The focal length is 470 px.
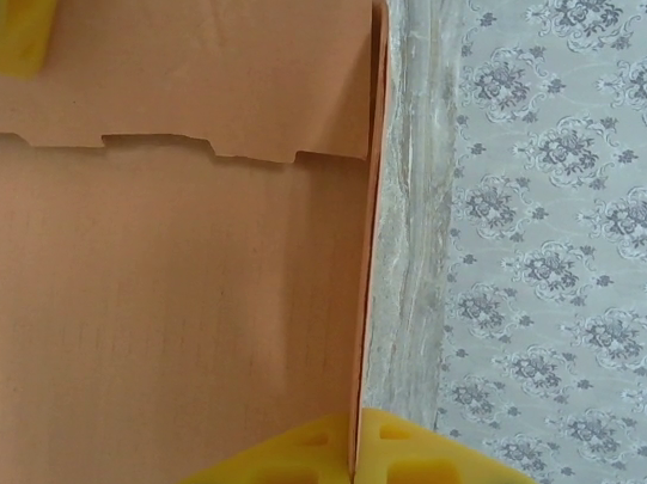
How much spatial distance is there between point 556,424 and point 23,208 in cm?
54.2

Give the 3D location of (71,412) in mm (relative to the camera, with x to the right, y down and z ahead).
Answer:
(-66, 45, 123)

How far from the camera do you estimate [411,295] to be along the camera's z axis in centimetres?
40.4

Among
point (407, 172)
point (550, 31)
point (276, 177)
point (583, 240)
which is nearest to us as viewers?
point (276, 177)

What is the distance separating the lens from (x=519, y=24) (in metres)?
0.409

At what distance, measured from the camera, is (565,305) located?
1.488ft

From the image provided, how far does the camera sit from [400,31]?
0.313 metres

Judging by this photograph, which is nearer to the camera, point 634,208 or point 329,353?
point 329,353

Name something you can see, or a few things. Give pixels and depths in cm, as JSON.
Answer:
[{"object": "paper box", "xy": [164, 330], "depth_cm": 12.0}]

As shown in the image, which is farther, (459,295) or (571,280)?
(459,295)

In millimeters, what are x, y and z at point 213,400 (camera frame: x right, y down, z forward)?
(-28, 41, 119)

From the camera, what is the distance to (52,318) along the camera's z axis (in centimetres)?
12.1

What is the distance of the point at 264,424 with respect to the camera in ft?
0.380

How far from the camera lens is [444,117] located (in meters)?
0.405

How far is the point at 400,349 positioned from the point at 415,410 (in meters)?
0.105

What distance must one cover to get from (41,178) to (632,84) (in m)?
0.432

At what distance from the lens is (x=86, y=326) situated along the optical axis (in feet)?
0.399

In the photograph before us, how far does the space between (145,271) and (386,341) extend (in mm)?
279
